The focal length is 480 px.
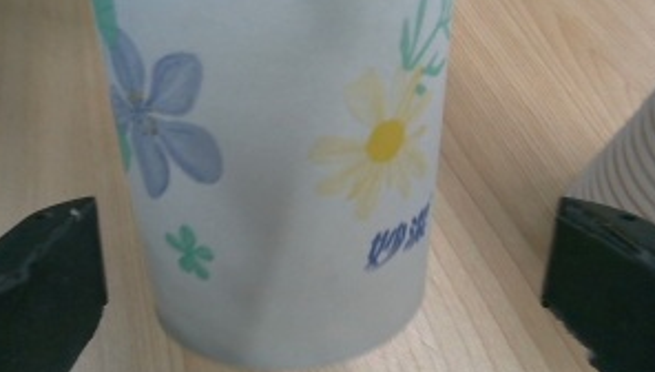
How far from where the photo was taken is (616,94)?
0.853 feet

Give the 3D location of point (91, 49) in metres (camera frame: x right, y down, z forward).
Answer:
(-0.131, -0.076, 0.255)

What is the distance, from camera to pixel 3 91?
0.766 feet

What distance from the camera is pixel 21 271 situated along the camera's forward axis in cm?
6.2

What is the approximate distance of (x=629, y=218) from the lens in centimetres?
8.5

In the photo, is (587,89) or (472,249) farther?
(587,89)

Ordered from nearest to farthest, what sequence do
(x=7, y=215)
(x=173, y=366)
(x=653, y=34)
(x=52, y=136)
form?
1. (x=173, y=366)
2. (x=7, y=215)
3. (x=52, y=136)
4. (x=653, y=34)

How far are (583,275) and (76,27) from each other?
281mm

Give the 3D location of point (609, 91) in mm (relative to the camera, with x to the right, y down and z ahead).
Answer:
(144, -48, 261)

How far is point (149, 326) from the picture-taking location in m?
0.17

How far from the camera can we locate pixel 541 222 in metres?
0.21

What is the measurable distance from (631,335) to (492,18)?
0.818 feet

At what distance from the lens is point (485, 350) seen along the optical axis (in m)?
0.18

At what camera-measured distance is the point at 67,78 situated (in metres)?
0.24

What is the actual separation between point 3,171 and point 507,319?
0.731 feet

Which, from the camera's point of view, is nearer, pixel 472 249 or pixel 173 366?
pixel 173 366

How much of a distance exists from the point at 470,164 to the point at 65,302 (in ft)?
0.62

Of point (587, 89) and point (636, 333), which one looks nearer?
point (636, 333)

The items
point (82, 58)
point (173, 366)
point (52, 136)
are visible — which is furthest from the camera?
point (82, 58)

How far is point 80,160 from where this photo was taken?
0.21 metres

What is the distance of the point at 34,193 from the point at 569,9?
0.31m

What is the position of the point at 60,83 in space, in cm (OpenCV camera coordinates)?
(-14.0, -5.4, 23.9)

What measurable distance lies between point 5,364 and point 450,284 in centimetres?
16.1
